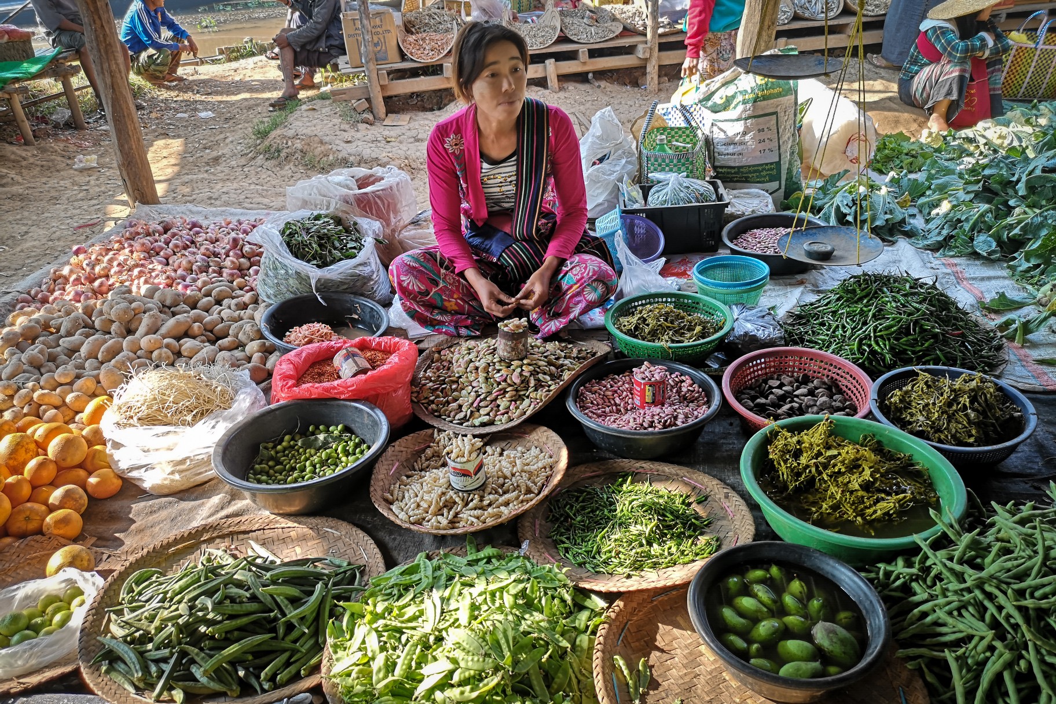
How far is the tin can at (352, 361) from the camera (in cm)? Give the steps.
Endpoints: (343, 348), (357, 375)
Real size: about 12.4 cm
Size in pixels = sqrt((357 - 343)^2 + (375 - 348)^2) = 30 px
Focal length: about 630 px
Distance from the camera = focal length * real size / size in pixels = 630 * 12.4 / 30 = 260.4 cm
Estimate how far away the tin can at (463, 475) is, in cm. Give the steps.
Endpoints: (448, 473), (485, 473)
Real size: about 12.4 cm
Size in pixels = 485 - 448 = 37 px
Distance from the camera = focal length * real size / size in pixels = 630 * 12.4 / 37 = 211.1 cm
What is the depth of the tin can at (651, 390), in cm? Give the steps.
Endpoints: (633, 392), (667, 392)
Real size: about 13.1 cm
Size in pixels = 667 - 633 = 34 px
Distance from the camera = focal length * real size / size in pixels = 630 * 13.1 / 34 = 242.7 cm
